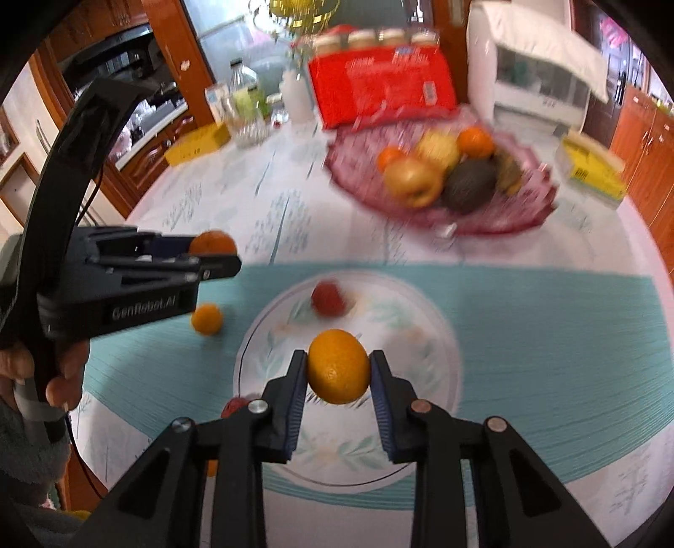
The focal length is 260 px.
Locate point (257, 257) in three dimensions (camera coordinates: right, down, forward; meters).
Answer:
(-0.097, -0.039, 0.297)

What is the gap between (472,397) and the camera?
0.589ft

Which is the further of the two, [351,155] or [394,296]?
[351,155]

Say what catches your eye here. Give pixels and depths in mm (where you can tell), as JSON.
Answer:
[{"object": "smaller yellow-orange fruit", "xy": [339, 366], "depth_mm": 104}, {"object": "pink glass fruit dish", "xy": [527, 215]}]

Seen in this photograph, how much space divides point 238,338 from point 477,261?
260mm

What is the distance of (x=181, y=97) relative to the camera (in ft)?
4.200

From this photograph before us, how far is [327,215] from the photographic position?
1.023ft

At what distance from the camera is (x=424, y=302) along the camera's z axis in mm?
231

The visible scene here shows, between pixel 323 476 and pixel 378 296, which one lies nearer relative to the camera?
pixel 323 476

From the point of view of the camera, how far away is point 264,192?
1.201 ft

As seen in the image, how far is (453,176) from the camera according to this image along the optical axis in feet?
0.820

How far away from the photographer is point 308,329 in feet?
0.782

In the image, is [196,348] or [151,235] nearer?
[151,235]

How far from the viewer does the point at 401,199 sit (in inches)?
10.29

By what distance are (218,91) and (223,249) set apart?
658 mm

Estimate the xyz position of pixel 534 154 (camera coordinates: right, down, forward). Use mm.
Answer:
(257, -177, 227)

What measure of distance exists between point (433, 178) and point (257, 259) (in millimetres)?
219

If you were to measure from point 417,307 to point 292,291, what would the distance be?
0.125m
